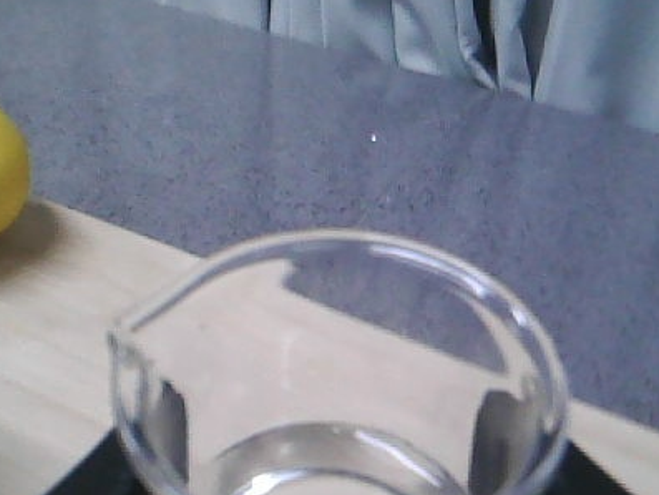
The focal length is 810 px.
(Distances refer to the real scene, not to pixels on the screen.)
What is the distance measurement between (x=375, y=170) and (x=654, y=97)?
232mm

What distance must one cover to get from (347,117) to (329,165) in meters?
0.076

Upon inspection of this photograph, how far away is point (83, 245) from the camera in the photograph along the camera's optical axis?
1.166ft

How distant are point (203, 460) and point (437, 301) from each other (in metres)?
0.047

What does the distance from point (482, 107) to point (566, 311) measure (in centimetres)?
24.3

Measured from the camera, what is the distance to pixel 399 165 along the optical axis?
49.1cm

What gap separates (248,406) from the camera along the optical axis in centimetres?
14.7

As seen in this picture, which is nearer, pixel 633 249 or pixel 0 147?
pixel 0 147

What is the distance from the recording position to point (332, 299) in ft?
0.464

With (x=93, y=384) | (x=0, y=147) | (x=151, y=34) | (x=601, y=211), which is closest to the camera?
(x=93, y=384)

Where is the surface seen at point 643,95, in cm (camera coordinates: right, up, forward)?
(22.4, 10.9, 57.9)

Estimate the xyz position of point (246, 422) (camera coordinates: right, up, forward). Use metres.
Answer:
(-0.015, -0.031, 0.147)

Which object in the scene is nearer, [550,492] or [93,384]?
[550,492]

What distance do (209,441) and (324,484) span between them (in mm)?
22

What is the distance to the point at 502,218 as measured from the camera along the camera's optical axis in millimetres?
444

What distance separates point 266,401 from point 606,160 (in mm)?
424

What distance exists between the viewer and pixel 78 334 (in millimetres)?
307

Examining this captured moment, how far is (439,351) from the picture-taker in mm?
147

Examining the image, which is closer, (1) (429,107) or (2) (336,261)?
(2) (336,261)

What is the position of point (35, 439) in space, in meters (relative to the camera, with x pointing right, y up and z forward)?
(-0.093, -0.061, 0.263)

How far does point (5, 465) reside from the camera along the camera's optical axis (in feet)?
0.830

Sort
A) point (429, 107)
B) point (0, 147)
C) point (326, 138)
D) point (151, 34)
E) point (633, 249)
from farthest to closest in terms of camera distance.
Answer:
point (151, 34)
point (429, 107)
point (326, 138)
point (633, 249)
point (0, 147)

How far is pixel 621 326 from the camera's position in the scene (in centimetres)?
36.7
